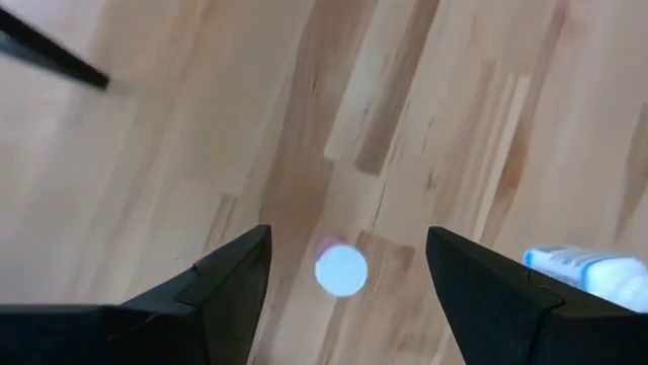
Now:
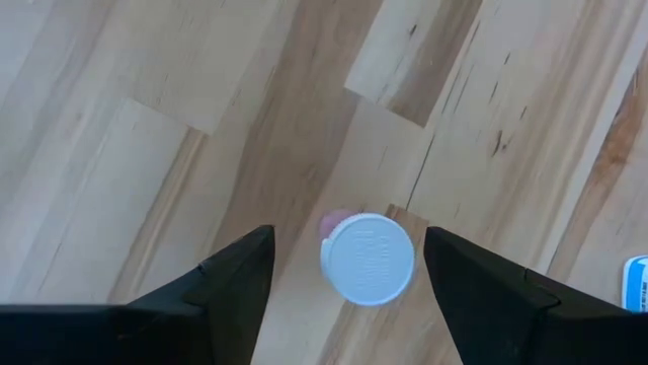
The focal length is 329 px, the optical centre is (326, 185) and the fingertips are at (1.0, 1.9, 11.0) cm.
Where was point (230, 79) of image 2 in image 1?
[247, 159]
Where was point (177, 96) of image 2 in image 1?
[214, 175]
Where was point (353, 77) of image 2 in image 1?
[329, 149]
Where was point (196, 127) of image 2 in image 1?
[228, 193]
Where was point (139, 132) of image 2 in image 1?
[189, 202]
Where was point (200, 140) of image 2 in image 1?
[232, 202]
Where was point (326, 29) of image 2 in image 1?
[307, 119]
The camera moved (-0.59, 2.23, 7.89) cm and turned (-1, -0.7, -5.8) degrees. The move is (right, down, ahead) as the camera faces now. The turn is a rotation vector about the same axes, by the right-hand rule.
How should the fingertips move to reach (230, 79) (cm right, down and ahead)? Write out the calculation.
Match in image 1: (247, 159)
Lens distortion: small
Without the rotation = (247, 159) rotated by (1, 0.7, 5.8) degrees = (254, 146)
Disparity in y = 146 - 79 = 67 px
Pixels from centre = 146 - 185 = -39 px
Depth = (focal length * move down - pixels from centre * move ahead) / disparity = (329 * 2.23 - (-39) * 7.89) / 67 = (733.67 - (-307.71)) / 67 = 1041.38 / 67 = 15.5 cm
Right of the camera = (x - centre x) * depth / focal length = (230 - 326) * 15.5 / 329 = -4.5 cm
Down from the camera = (y - centre y) * depth / focal length = (79 - 185) * 15.5 / 329 = -5.0 cm
From the fingertips = (right, down, depth) - fingertips = (-4.5, -5.0, 15.5) - (1.0, 1.9, 11.0) = (-5.5, -6.9, 4.5) cm
If I closed now, would that point be between the fingertips? no
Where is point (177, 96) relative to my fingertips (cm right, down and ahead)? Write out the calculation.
Match in image 1: (214, 175)
Lens distortion: small
Without the rotation = (214, 175) rotated by (1, 0.7, 5.8) degrees = (220, 158)
Disparity in y = 158 - 96 = 62 px
Pixels from centre = 158 - 185 = -27 px
Depth = (focal length * move down - pixels from centre * move ahead) / disparity = (329 * 2.23 - (-27) * 7.89) / 62 = (733.67 - (-213.03)) / 62 = 946.7 / 62 = 15.3 cm
Right of the camera = (x - centre x) * depth / focal length = (177 - 326) * 15.3 / 329 = -6.9 cm
Down from the camera = (y - centre y) * depth / focal length = (96 - 185) * 15.3 / 329 = -4.1 cm
From the fingertips = (right, down, depth) - fingertips = (-6.9, -4.1, 15.3) - (1.0, 1.9, 11.0) = (-7.9, -6.0, 4.3) cm
If I closed now, would that point be between the fingertips? no
